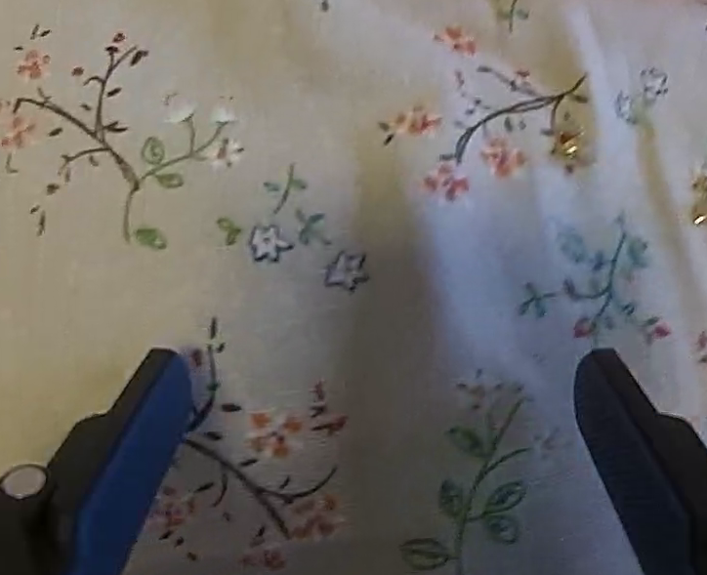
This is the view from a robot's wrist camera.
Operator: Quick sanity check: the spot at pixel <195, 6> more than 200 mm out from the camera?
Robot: no
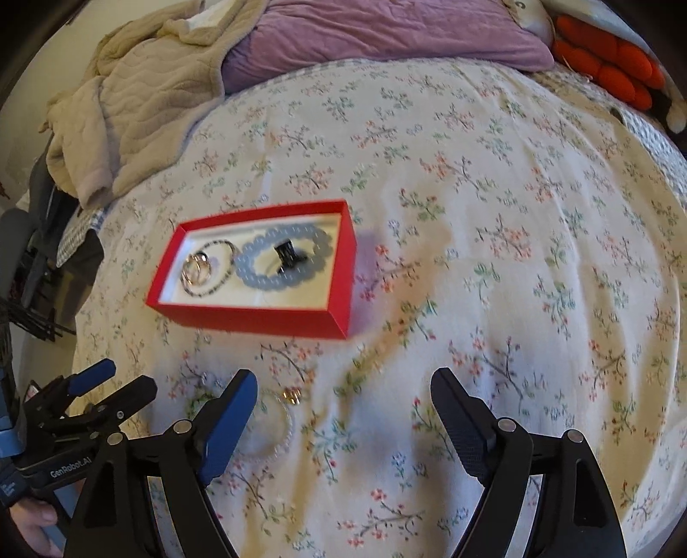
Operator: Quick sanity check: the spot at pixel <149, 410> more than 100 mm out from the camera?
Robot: yes
